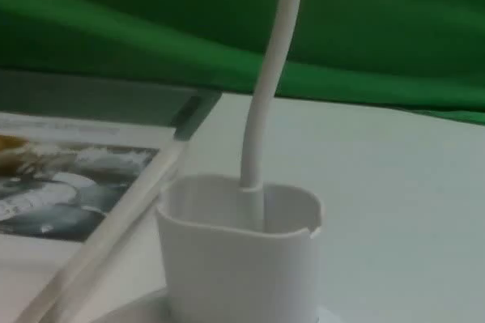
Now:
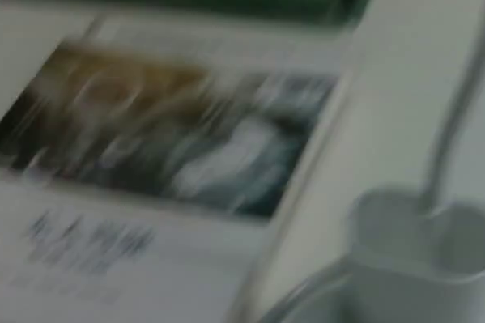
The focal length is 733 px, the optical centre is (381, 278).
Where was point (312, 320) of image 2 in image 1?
[126, 321]
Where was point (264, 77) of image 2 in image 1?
[86, 146]
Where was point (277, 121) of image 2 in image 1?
[95, 175]
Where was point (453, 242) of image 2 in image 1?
[274, 216]
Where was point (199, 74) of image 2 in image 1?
[18, 142]
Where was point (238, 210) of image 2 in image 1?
[45, 235]
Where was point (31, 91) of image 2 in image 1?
out of view
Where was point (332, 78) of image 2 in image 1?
[156, 149]
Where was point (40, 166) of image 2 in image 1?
out of view
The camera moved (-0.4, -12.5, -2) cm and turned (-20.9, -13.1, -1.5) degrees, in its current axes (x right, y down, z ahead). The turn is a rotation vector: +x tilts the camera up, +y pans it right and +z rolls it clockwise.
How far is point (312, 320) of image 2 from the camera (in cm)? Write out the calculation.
Same point in image 1: (126, 321)
Lens distortion: small
Corrected for the turn = (126, 321) rotated by (20.9, 13.1, 1.5) degrees = (300, 45)
Disparity in y = 45 − 320 = -275 px
Pixels from centre = 45 − 278 = -233 px
Depth = (focal length × move down − pixels from centre × move ahead) ÷ disparity = (733 × (-12.5) − (-233) × (-2)) ÷ (-275) = (-9162.5 − 466) ÷ (-275) = -9628.5 ÷ (-275) = 35.0 cm
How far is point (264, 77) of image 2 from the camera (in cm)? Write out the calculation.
Same point in image 1: (86, 146)
Lens distortion: small
Corrected for the turn = (86, 146) rotated by (20.9, 13.1, 1.5) degrees = (248, -151)
Disparity in y = -151 − 77 = -228 px
Pixels from centre = -151 − 278 = -429 px
Depth = (focal length × move down − pixels from centre × move ahead) ÷ disparity = (733 × (-12.5) − (-429) × (-2)) ÷ (-228) = (-9162.5 − 858) ÷ (-228) = -10020.5 ÷ (-228) = 43.9 cm
